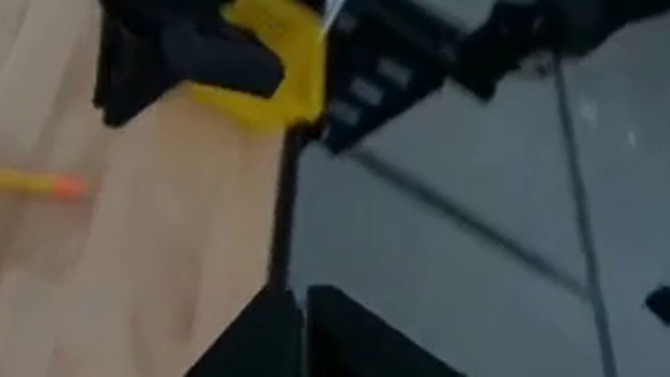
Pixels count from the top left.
Tell me the distance from the viewpoint to the spot at pixel column 183, row 113. I need it in cm. A rough figure will do. Return JSON.
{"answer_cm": 61}
How far off is the spot at pixel column 558, row 155 from the spot at pixel column 614, row 85? I need it in cm. A rough figure will do. Return JSON.
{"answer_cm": 86}
At what distance from the camera does the spot at pixel column 511, row 270 appear? I need it in cm. A rough figure will do. Return JSON.
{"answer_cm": 240}
Depth check: is the spot at pixel column 190, row 272 in front of the spot at pixel column 558, row 155 from the camera's point of view? Return JSON.
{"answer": true}
At what distance from the camera does the spot at pixel column 10, row 263 appear? I need it in cm. A rough figure will do. Return JSON.
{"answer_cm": 45}
Please tell me the depth of the spot at pixel column 614, row 85 as seen from the camera. I need it in cm. A rough figure will do. Return JSON.
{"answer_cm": 362}
Estimate, in the real 3D scene, the distance from the spot at pixel column 511, row 270 to the spot at pixel column 190, row 272. I need it in cm. A rough figure will do. Return JSON.
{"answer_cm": 197}
